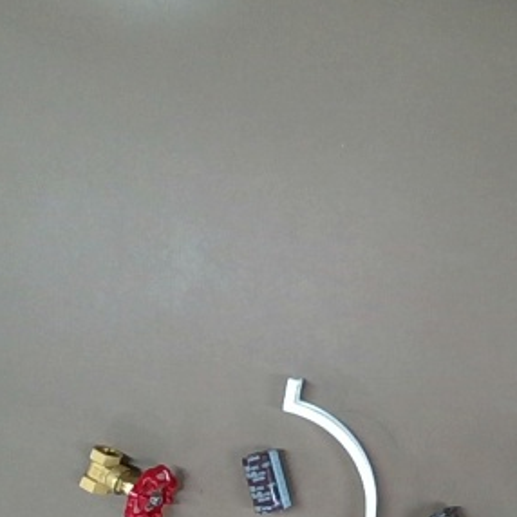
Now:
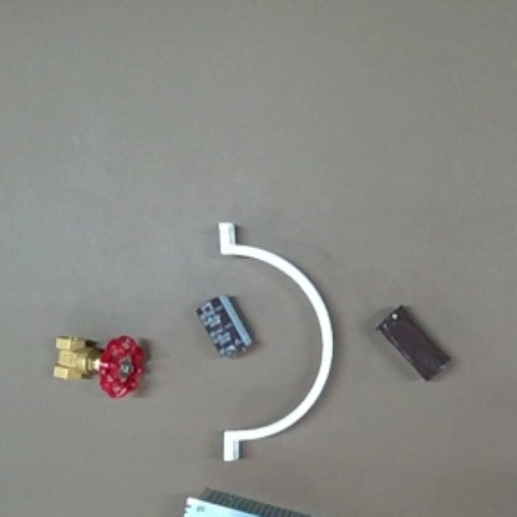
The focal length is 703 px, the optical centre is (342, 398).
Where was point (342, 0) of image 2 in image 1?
[469, 185]
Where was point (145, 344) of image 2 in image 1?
[181, 474]
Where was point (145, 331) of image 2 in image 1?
[184, 460]
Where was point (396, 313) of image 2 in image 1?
[448, 514]
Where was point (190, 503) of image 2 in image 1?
out of view
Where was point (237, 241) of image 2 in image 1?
[302, 397]
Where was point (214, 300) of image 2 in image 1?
[263, 454]
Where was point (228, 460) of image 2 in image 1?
out of view
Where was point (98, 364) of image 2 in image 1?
[128, 489]
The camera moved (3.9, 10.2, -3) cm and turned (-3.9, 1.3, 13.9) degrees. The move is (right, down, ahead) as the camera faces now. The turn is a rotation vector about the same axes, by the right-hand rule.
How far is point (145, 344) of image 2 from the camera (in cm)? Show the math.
Same point in image 1: (181, 474)
Lens distortion: small
With the camera's turn undone = (181, 474) rotated by (3.9, -1.3, -13.9) degrees = (183, 465)
Disparity in y = 465 - 344 = 121 px
Pixels from centre = 465 - 398 = 67 px
Depth = (focal length × move down - pixels from centre × move ahead) / disparity = (703 × 10.2 - 67 × (-3)) / 121 = (7170.6 - (-201)) / 121 = 7371.6 / 121 = 60.9 cm
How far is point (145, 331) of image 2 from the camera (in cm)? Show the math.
Same point in image 1: (184, 460)
Lens distortion: small
With the camera's turn undone = (184, 460) rotated by (3.9, -1.3, -13.9) degrees = (182, 451)
Disparity in y = 451 - 331 = 120 px
Pixels from centre = 451 - 398 = 53 px
Depth = (focal length × move down - pixels from centre × move ahead) / disparity = (703 × 10.2 - 53 × (-3)) / 120 = (7170.6 - (-159)) / 120 = 7329.6 / 120 = 61.1 cm
